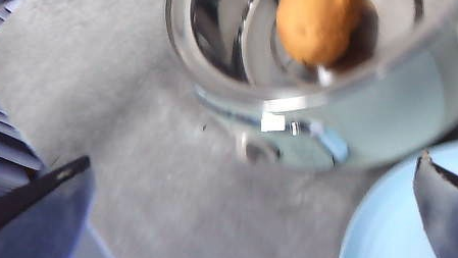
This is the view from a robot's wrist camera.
**Question:** Is the steamer on the left or right of the gripper as seen in the photo?
**Answer:** Right.

**Question:** How far forward, along the gripper's axis, is the steamer from the tips of the jaws?
**Answer:** Roughly 14.9 cm.

**Question:** Sideways and up-down adjustment to point the claw at the orange-brown potato?
**Answer:** 4.7 cm right / 0.0 cm up.

**Question:** How far in front of the tool tip does the orange-brown potato sit along the gripper's axis, ignoring sideways offset?
**Answer:** Roughly 22.5 cm.

